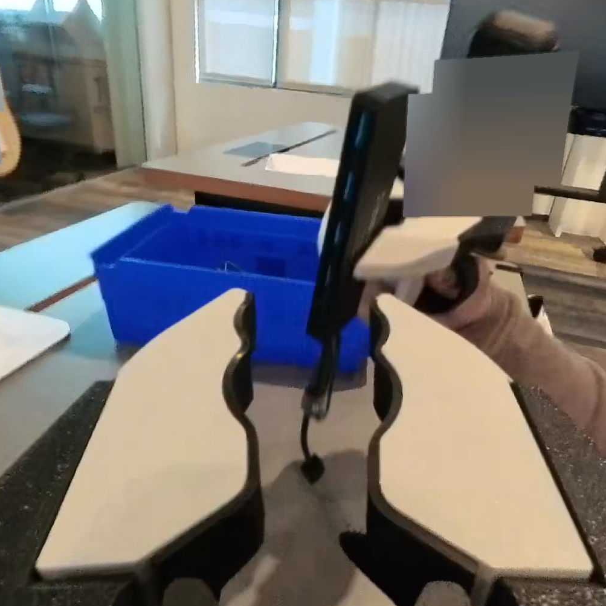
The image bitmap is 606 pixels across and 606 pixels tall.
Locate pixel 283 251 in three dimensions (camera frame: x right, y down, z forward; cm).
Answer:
(-2.6, -6.5, 66.0)

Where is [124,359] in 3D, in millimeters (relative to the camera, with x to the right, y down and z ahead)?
(-182, 62, 500)

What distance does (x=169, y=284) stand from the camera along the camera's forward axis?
0.480 m

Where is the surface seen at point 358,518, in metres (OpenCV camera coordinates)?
(0.040, 0.157, 0.338)

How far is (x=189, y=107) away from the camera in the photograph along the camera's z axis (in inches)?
176.65

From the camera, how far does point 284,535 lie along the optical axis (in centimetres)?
32.3

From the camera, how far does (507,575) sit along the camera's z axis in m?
0.058

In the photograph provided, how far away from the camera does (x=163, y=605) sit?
0.180ft

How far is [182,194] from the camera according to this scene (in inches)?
148.85

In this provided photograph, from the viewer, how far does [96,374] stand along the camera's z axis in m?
0.474

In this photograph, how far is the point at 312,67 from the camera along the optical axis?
417.2 cm

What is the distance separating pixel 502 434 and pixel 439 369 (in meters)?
0.019

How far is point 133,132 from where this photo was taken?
14.398ft
